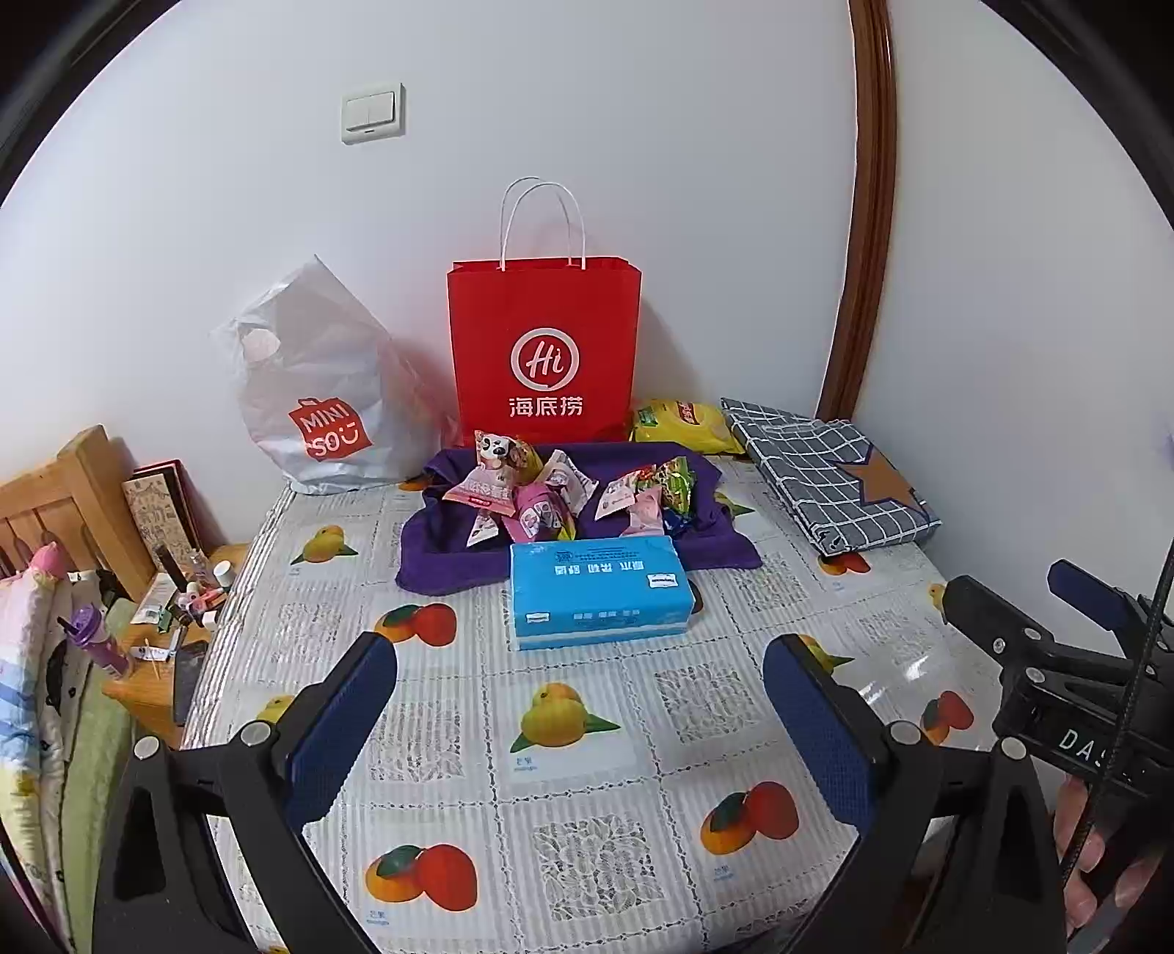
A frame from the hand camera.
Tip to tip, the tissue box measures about 15 centimetres.
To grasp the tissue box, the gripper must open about 9 centimetres.
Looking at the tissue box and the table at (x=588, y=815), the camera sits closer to the table.
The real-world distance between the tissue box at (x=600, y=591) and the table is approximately 18 centimetres.
